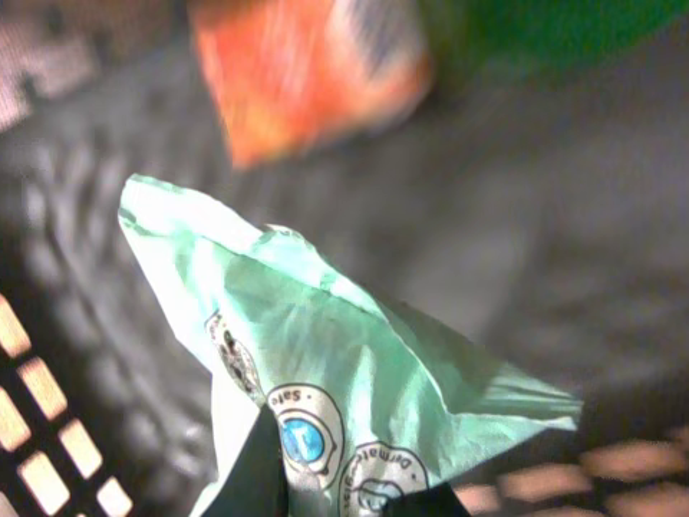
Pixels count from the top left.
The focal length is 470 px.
The z-distance from the camera to point <630, 127> is 18.5 cm.
The depth offset of point <56, 38> relative to point <280, 345> is 7.3 cm.
The z-distance from the camera to point <448, 296> is 20.9 cm.
Point <277, 142> sits 17.5 cm from the camera.
The distance between the lens and point <305, 345> is 8.4 cm.
The depth of point <557, 45> is 18.0 cm.
Point <280, 345> and point <277, 142> sit about 11.0 cm from each other.
